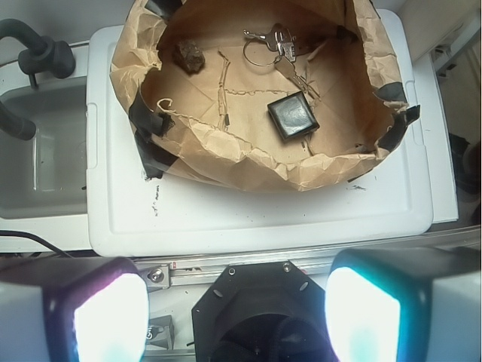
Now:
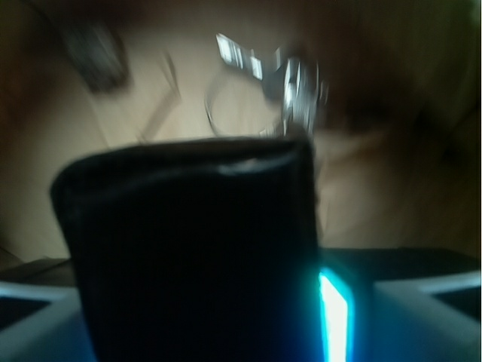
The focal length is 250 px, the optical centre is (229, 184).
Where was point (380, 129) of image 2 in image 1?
[323, 45]
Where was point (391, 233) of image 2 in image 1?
[347, 85]
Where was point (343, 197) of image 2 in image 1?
[320, 78]
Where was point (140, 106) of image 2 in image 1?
[215, 73]
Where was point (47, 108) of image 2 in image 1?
[167, 91]
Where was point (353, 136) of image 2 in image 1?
[313, 52]
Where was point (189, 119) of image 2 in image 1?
[240, 71]
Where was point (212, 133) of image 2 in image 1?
[252, 73]
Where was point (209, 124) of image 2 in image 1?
[250, 70]
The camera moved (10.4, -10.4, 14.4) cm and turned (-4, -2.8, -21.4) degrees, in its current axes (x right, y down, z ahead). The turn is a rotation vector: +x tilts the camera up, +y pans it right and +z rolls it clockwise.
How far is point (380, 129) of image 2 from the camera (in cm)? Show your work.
Same point in image 1: (323, 45)
Lens distortion: too large to triangulate
Depth by eye: about 13.5 cm
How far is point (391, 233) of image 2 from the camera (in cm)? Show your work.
Same point in image 1: (347, 85)
Lens distortion: too large to triangulate
Depth by eye: about 13.5 cm
